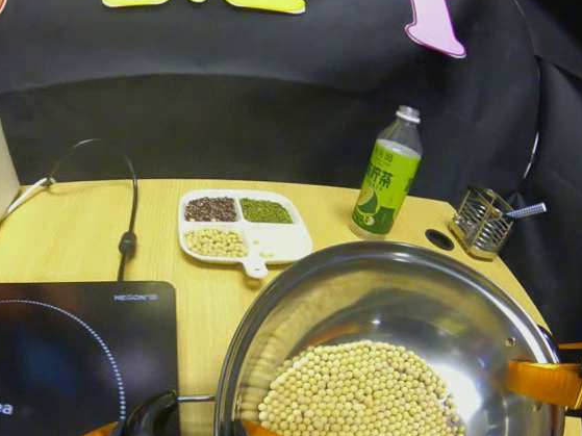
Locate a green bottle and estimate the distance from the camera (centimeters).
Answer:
[387,178], 38.9 centimeters

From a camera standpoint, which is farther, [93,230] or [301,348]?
[93,230]

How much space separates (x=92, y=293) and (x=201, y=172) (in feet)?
1.343

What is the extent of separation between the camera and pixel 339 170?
0.684 m

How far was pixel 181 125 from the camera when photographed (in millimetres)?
528

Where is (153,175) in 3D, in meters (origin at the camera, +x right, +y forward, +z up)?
(-0.238, 0.558, 0.094)

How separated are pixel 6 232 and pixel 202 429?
14.39 inches

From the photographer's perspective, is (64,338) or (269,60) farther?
(269,60)

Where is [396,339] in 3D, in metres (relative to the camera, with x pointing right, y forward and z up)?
(0.085, 0.230, -0.097)

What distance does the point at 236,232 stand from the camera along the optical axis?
1.243 feet

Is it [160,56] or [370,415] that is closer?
[370,415]

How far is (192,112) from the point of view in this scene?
523 mm

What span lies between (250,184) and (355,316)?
0.335 meters

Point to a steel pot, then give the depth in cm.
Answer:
(390, 306), 23.4 cm

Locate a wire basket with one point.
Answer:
(481, 221)

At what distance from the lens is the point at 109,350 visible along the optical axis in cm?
17.3

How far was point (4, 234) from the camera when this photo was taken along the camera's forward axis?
303mm

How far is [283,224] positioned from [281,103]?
11.25 inches

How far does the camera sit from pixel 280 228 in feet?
1.319

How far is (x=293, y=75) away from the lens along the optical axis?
0.543 m
